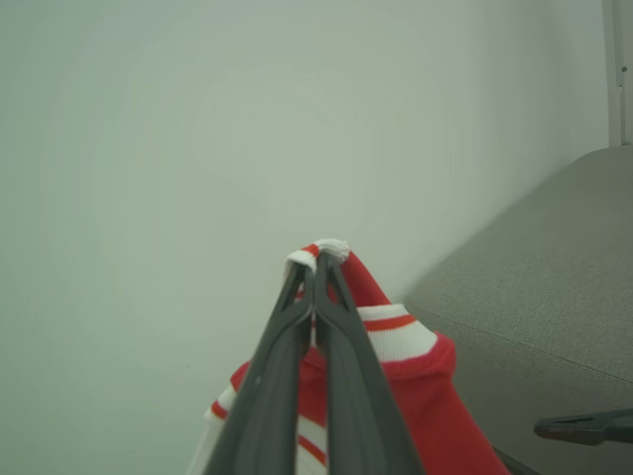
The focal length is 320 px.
I need to know which is nearer the camera, the surface at <604, 103> or the surface at <83, 240>. The surface at <83, 240>.
If you measured from the camera, would the surface at <499, 437> or the surface at <395, 145> be closer? The surface at <499, 437>.
What's the distance from my viewpoint to the surface at <55, 290>? I need it in cm. 37.4 cm.
Give me the range from the camera to the surface at <579, 223>. I need it in cm. 61.2 cm.
Checking: how far is the surface at <529, 61> from my camera right now? I need it in cm. 85.7 cm.
How far is the surface at <604, 103> located from the surface at <55, 290>? I need it in cm. 142.9 cm.
